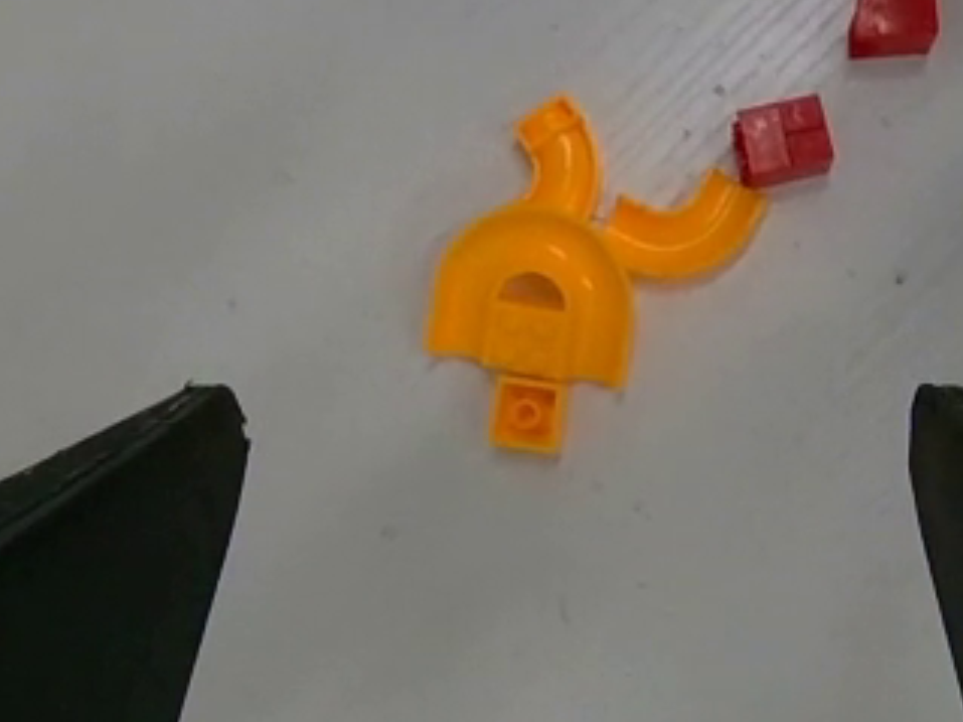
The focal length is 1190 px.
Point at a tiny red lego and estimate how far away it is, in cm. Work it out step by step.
Position in the image: (780, 143)
Edges: (738, 151), (827, 133)
Span in the image = sqrt((827 - 738)**2 + (151 - 133)**2) = 91 px
Physical span ~ 2.1 cm
Depth = focal length * physical span / span in the image = 1190 * 2.1 / 91 = 27.5 cm
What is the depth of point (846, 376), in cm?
27.6
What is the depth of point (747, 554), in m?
0.272
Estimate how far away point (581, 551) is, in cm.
27.6
